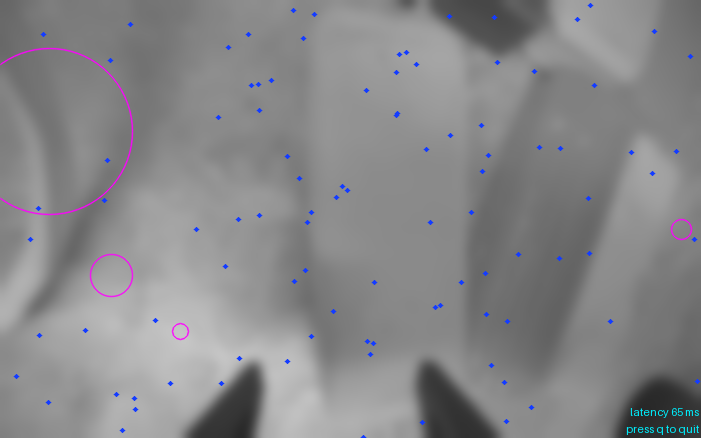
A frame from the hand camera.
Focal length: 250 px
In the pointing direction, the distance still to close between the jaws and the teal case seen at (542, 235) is 3.7 inches.
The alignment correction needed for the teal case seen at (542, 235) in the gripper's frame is 5.7 inches to the right and 0.2 inches up.
